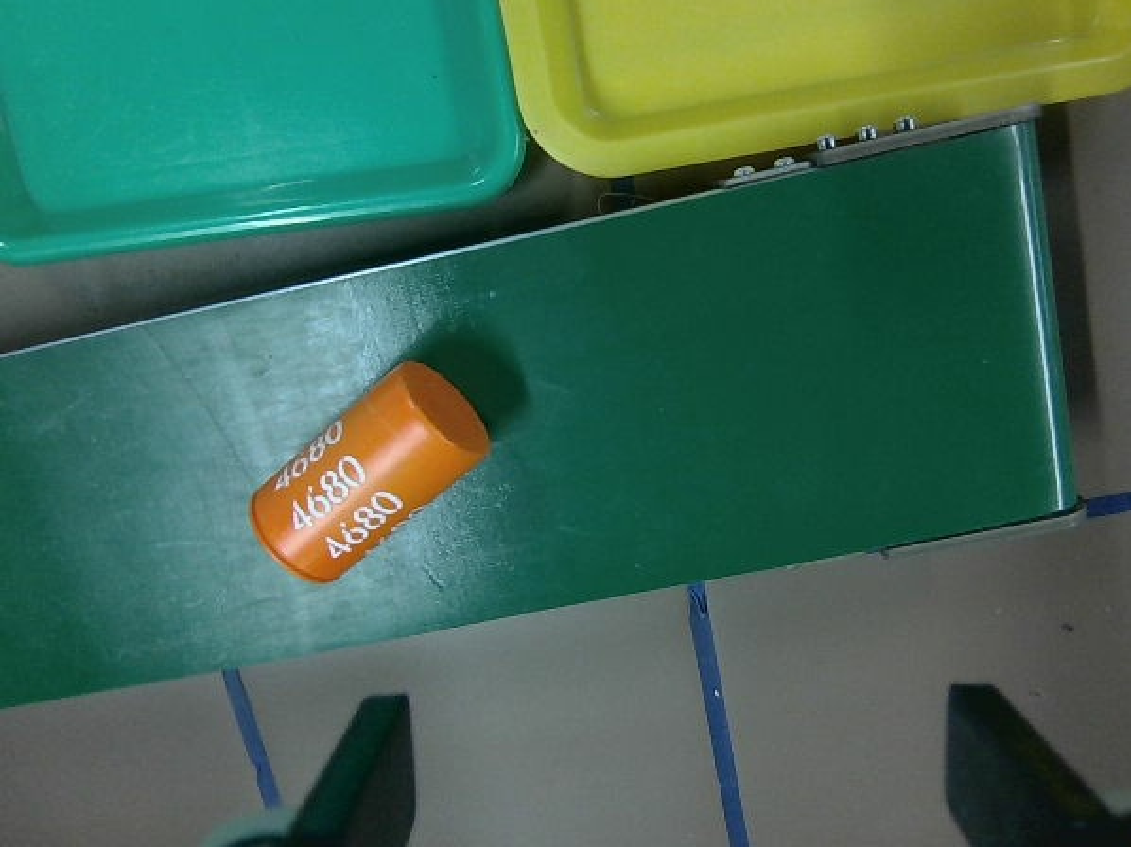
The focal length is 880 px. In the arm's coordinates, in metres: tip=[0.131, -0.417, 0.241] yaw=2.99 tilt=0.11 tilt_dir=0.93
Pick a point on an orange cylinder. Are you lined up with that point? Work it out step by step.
Orange cylinder: pixel (413, 435)
Going straight down, the gripper lands at: (664, 445)
Offset right in the image ≈ -0.088 m
Offset up in the image ≈ 0.014 m
Image right, in the arm's axes = (cos(yaw), sin(yaw)) = (cos(2.99), sin(2.99)) = (-0.989, 0.151)
Image up, in the arm's axes = (-sin(yaw), cos(yaw)) = (-0.151, -0.989)
Move = offset right · image right + offset up · image up = -0.088 · (-0.989, 0.151) + 0.014 · (-0.151, -0.989) = (0.085, -0.027) m
Target = tip + move = (0.131, -0.417) + (0.085, -0.027) = (0.216, -0.444) m
Length of the move = √(0.085² + (-0.027)²) = 0.089 m
Lined up (within 0.02 m)? 0.089 ≥ 0.02, so no
